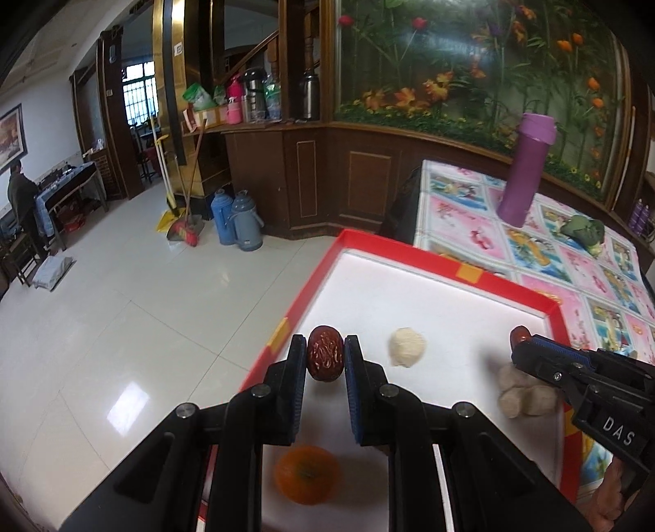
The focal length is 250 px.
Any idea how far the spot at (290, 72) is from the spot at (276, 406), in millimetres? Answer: ~1487 mm
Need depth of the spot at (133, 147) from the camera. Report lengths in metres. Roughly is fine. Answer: I'd say 2.19 m.
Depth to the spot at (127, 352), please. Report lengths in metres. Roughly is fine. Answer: 0.94 m, roughly.
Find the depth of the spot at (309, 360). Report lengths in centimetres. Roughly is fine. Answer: Approximately 11 cm.
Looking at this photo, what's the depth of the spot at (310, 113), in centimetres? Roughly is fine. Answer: 121 cm, roughly.
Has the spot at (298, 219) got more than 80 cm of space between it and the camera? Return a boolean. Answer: True
